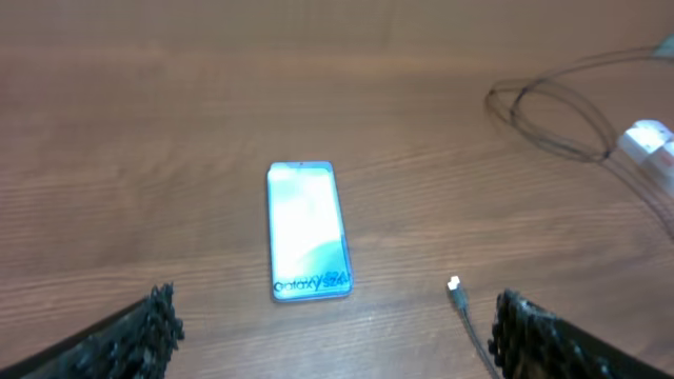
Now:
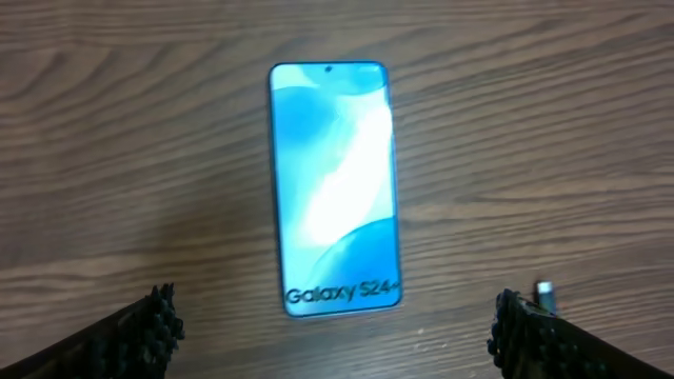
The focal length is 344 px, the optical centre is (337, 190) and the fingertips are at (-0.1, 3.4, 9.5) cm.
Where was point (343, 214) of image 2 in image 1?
[309, 237]
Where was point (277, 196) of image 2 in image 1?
[270, 229]
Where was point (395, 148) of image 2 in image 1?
[340, 206]
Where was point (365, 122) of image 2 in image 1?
[321, 189]
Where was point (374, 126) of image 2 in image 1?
[326, 191]
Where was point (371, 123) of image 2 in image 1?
[324, 190]
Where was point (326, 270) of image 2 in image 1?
[300, 270]
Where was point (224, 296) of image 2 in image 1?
[233, 291]
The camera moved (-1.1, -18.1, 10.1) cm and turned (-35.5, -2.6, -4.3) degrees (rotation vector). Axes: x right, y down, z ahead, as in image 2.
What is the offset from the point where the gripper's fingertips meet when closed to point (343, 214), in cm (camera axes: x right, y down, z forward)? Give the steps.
In image 1: (309, 237)
Lens distortion: small
Corrected for the turn = (309, 237) rotated by (35.5, 2.6, 4.3) degrees = (328, 8)
Disparity in y = 8 - 214 = -206 px
Pixels from centre = 8 - 190 = -182 px
Depth = (focal length · move down - pixels from centre · move ahead) / disparity = (344 · (-18.1) - (-182) · 10.1) / (-206) = (-6226.4 - (-1838.2)) / (-206) = -4388.2 / (-206) = 21.3 cm
Right of the camera = (x - centre x) · depth / focal length = (343 - 337) · 21.3 / 344 = 0.4 cm
Down from the camera = (y - centre y) · depth / focal length = (214 - 190) · 21.3 / 344 = 1.5 cm
Offset = (right, down, depth) - fingertips = (0.4, 1.5, 21.3) - (-0.1, 3.4, 9.5) = (0.5, -1.9, 11.8) cm
Would the fingertips close on that exact spot? no
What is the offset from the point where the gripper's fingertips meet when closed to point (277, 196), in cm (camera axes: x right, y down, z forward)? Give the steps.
In image 1: (270, 229)
Lens distortion: small
Corrected for the turn = (270, 229) rotated by (35.5, 2.6, 4.3) degrees = (284, -6)
Disparity in y = -6 - 196 = -202 px
Pixels from centre = -6 - 190 = -196 px
Depth = (focal length · move down - pixels from centre · move ahead) / disparity = (344 · (-18.1) - (-196) · 10.1) / (-202) = (-6226.4 - (-1979.6)) / (-202) = -4246.8 / (-202) = 21.0 cm
Right of the camera = (x - centre x) · depth / focal length = (277 - 337) · 21.0 / 344 = -3.7 cm
Down from the camera = (y - centre y) · depth / focal length = (196 - 190) · 21.0 / 344 = 0.4 cm
Offset = (right, down, depth) - fingertips = (-3.7, 0.4, 21.0) - (-0.1, 3.4, 9.5) = (-3.6, -3.0, 11.5) cm
Would the fingertips close on that exact spot? no
